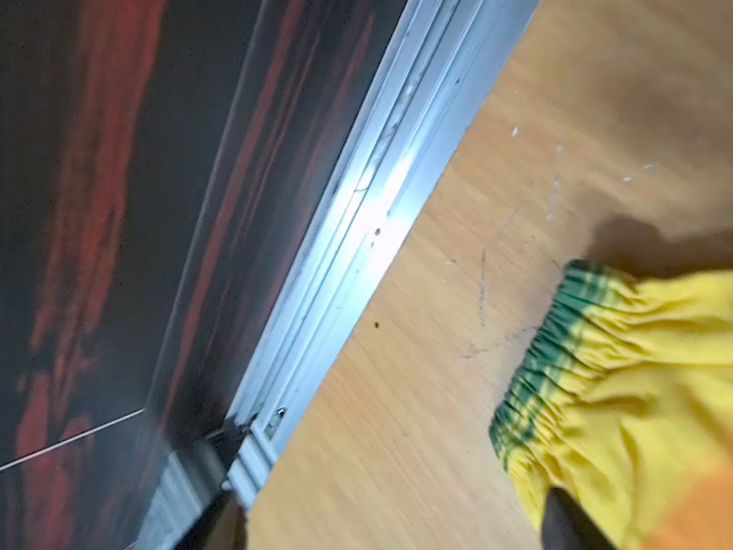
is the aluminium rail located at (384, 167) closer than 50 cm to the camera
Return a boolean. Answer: true
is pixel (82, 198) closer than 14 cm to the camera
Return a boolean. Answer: false
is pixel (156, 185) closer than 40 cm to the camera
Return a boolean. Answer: true
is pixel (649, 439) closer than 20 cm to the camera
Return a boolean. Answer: true
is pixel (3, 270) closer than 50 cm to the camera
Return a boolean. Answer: true
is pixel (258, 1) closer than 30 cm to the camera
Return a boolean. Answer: true
